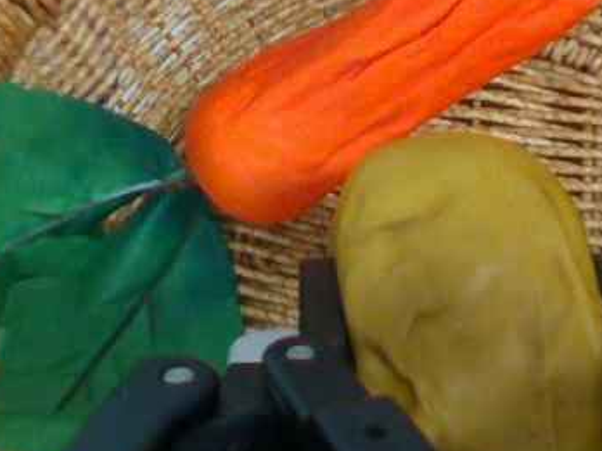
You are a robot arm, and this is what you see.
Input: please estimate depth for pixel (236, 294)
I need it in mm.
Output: roughly 284 millimeters
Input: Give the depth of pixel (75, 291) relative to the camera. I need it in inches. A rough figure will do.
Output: roughly 11 inches
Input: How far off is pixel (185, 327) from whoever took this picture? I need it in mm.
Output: roughly 282 millimeters
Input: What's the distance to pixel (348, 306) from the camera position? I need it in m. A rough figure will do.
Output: roughly 0.17 meters
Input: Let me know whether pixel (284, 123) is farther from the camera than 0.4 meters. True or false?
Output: false
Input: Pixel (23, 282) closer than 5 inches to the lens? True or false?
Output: false
